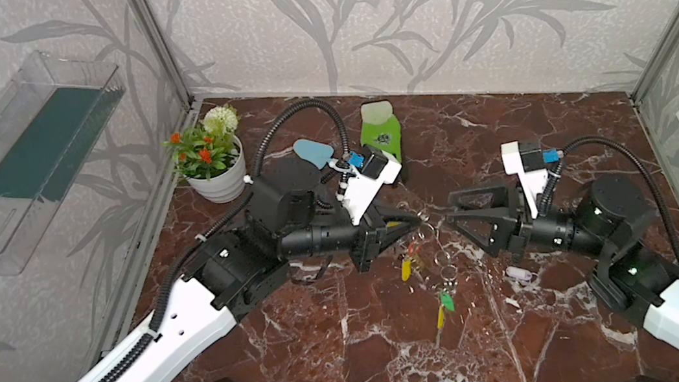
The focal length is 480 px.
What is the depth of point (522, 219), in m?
0.580
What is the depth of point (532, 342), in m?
0.847
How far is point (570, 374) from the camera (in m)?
0.815
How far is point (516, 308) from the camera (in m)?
0.886
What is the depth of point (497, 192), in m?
0.627
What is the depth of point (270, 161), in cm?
110.4
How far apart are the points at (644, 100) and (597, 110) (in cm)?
15.0
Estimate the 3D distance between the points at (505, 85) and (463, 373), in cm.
72.2
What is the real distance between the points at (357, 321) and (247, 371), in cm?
20.5
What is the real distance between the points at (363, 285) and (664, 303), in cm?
54.0
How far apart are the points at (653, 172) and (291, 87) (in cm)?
90.5
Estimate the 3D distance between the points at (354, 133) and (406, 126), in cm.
13.0
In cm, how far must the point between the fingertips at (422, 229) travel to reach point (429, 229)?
1.4
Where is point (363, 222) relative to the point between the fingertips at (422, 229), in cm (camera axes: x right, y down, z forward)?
-7.4, -2.0, -6.5
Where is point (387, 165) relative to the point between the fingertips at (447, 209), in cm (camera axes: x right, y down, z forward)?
-7.7, -6.0, -5.2
